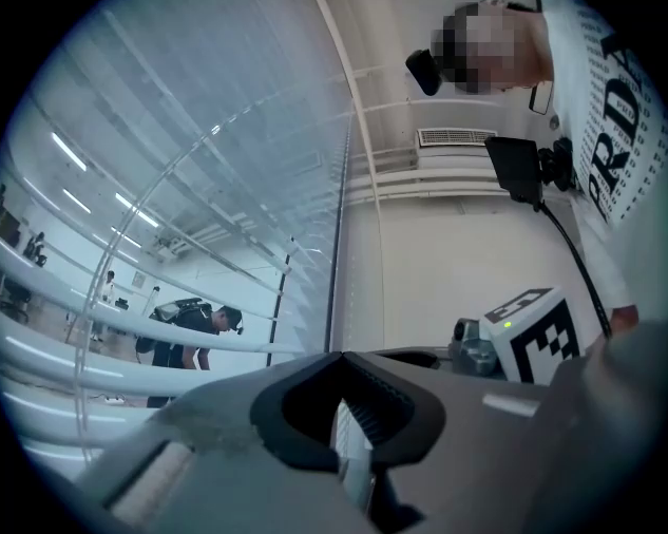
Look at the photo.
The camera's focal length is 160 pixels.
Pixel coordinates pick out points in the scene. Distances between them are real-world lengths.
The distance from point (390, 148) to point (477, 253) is 1.84 metres.
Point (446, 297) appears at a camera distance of 1.46 metres.
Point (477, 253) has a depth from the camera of 1.57 metres.
